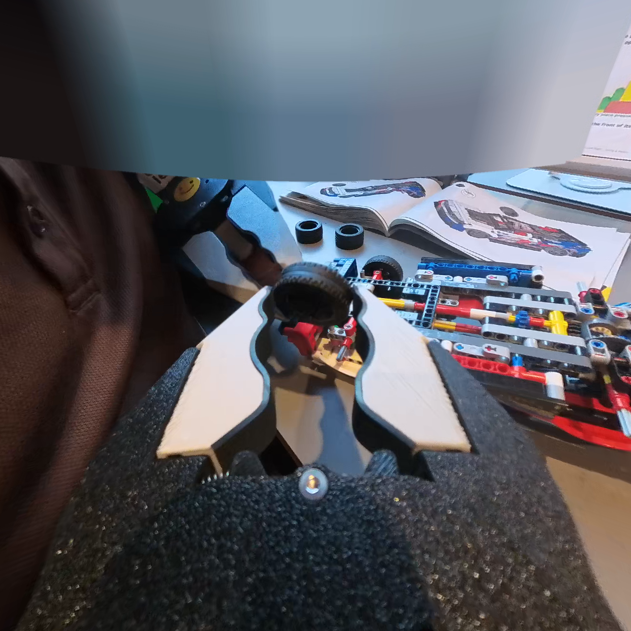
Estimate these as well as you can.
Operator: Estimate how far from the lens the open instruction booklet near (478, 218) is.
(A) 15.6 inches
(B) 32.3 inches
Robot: (A)
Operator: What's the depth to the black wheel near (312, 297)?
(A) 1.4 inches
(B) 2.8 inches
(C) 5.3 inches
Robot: (C)
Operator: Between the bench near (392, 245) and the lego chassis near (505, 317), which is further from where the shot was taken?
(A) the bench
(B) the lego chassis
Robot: (A)
